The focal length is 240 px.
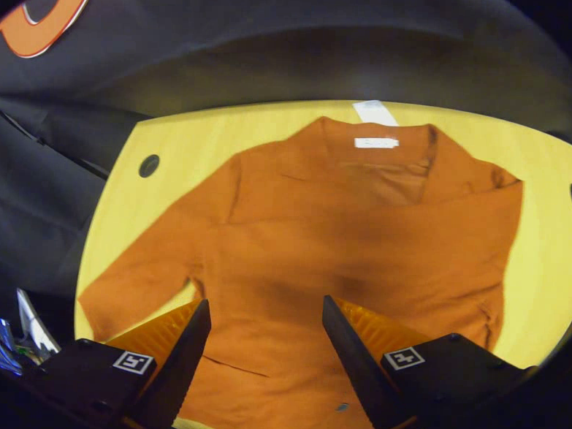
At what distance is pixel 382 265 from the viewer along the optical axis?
9.15 inches

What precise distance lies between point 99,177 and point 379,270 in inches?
29.24

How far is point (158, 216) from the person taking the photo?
0.350 meters

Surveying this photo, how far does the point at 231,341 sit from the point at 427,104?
0.505m

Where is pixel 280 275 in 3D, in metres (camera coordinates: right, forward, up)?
(-0.005, 0.255, -0.078)

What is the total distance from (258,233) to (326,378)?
22.1 cm

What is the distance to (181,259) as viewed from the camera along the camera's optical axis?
0.302 m

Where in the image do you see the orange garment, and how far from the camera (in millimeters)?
(337,257), 246 millimeters

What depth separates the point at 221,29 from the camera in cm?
18.1

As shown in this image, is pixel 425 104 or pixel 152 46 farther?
pixel 425 104

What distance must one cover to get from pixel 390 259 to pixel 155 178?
1.330ft

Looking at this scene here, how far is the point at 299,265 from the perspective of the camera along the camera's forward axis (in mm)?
252

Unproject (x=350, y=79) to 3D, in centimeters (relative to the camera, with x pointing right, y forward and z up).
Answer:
(10.0, 28.4, 22.3)

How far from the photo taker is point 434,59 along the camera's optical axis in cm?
19.1

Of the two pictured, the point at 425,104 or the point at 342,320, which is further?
the point at 425,104

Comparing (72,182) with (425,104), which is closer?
(425,104)

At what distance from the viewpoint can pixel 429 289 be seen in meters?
0.207

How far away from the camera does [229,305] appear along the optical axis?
263mm
